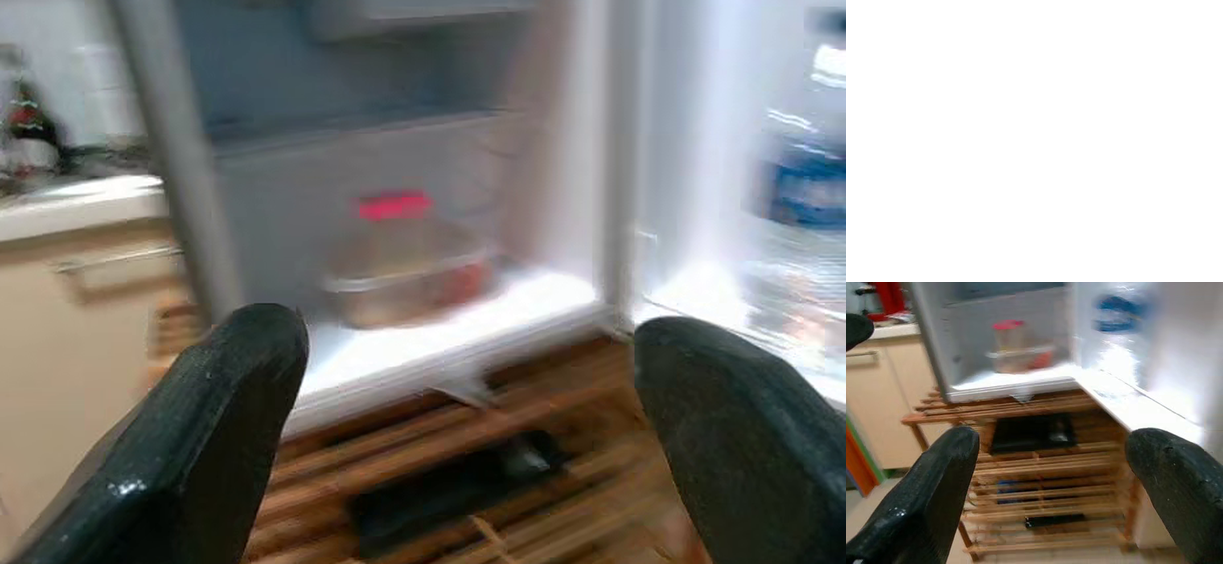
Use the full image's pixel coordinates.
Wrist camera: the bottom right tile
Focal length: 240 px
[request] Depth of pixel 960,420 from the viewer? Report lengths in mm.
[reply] 582 mm.
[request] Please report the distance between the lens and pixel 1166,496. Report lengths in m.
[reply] 0.078 m.
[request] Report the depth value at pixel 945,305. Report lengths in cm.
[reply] 56.4 cm.
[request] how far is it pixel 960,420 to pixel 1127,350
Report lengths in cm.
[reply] 42.1 cm.
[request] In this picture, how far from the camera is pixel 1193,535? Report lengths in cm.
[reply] 6.7 cm.
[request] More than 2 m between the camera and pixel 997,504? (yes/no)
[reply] No.
